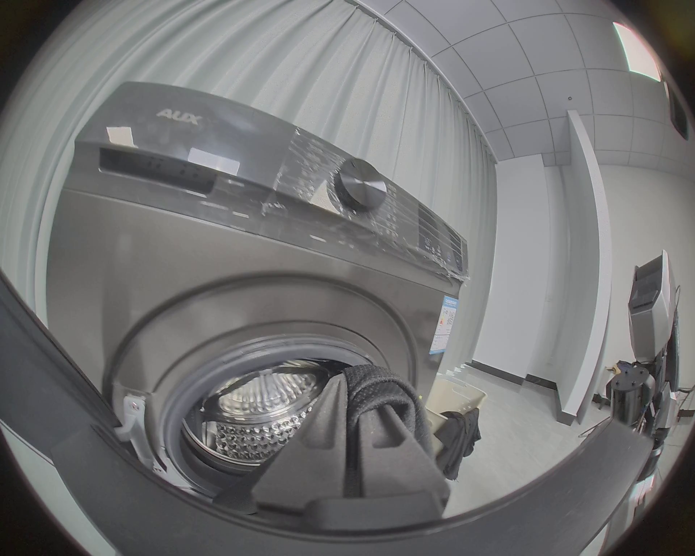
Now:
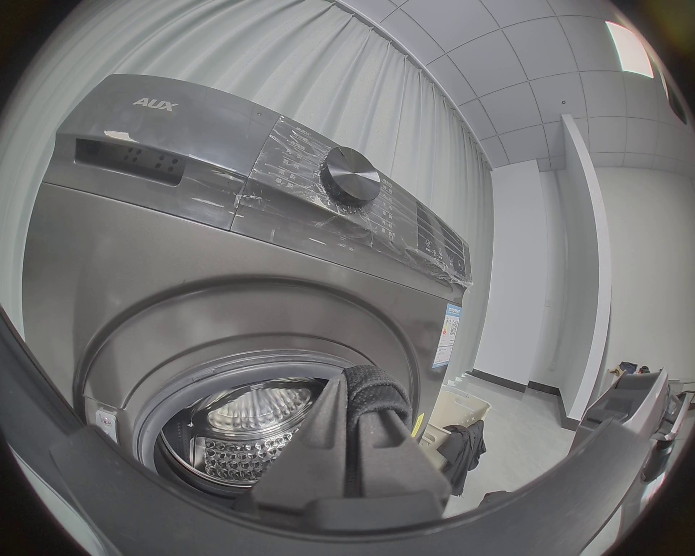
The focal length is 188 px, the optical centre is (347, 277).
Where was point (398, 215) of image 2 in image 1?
[401, 217]
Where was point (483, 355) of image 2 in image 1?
[483, 347]
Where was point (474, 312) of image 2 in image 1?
[474, 304]
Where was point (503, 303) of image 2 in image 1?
[504, 297]
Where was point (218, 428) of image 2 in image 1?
[228, 412]
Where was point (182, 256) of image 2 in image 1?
[217, 256]
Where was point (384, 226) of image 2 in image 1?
[388, 228]
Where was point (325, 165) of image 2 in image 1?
[337, 175]
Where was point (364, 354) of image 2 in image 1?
[368, 339]
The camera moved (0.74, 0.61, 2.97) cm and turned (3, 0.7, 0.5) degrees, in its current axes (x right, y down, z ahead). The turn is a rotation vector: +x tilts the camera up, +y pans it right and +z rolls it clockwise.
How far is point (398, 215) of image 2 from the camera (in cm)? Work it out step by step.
Same point in image 1: (401, 217)
Lens distortion: small
Corrected for the turn = (401, 217) rotated by (-3, -0.7, -0.5) degrees = (397, 227)
Disparity in y = 227 - 215 = 12 px
Pixels from centre = 227 - 277 = -50 px
Depth = (focal length * move down - pixels from centre * move ahead) / disparity = (188 * 0.61 - (-50) * 2.97) / 12 = (114.68 - (-148.5)) / 12 = 263.18 / 12 = 21.9 cm
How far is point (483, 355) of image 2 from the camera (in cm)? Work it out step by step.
Same point in image 1: (483, 347)
Lens distortion: too large to triangulate
Depth by eye ≈ 187.6 cm
